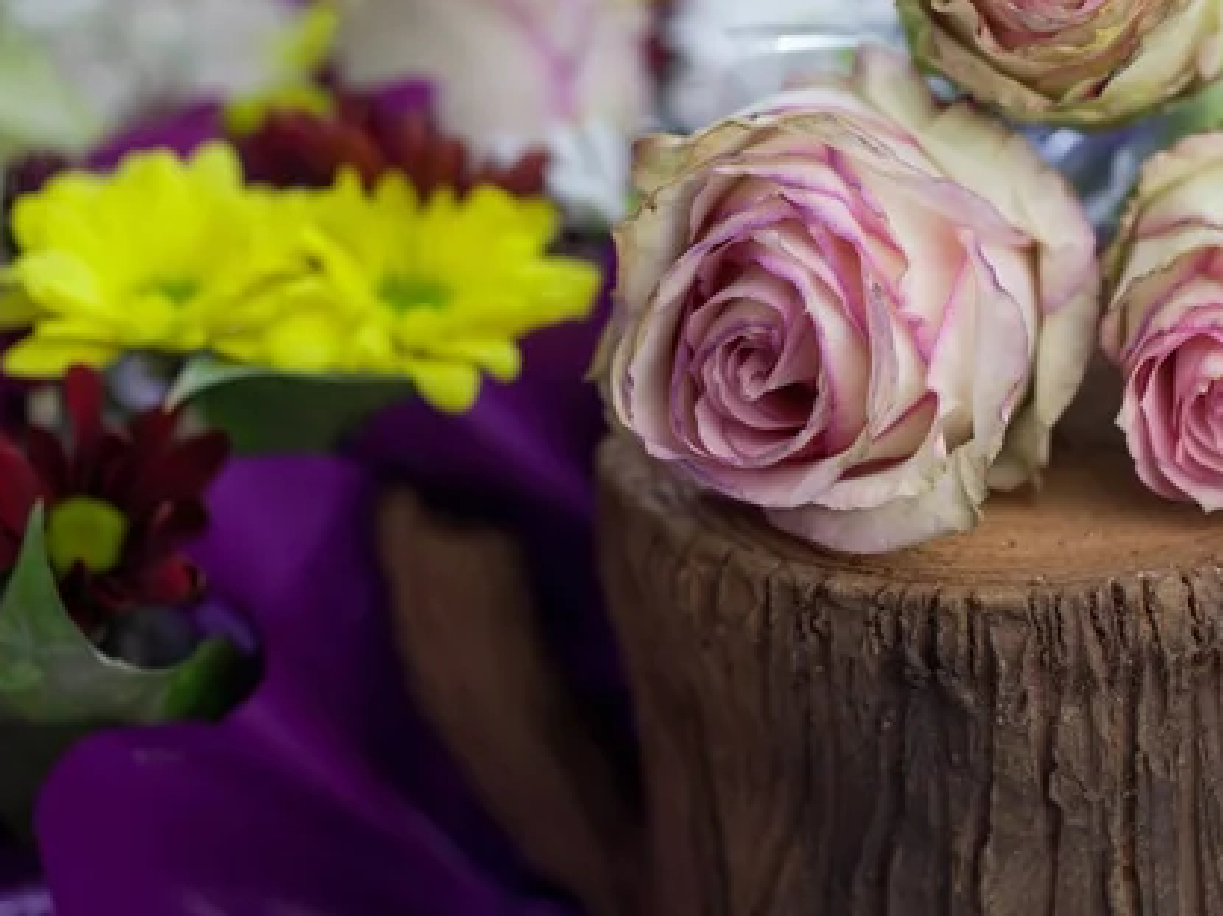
the yellow chrysanthemum at (x=425, y=287) range from camera: 0.46 m.
farther object (the spot at (x=861, y=608) | the spot at (x=443, y=33)): The spot at (x=443, y=33).
depth at the spot at (x=1209, y=13): 0.38 m.
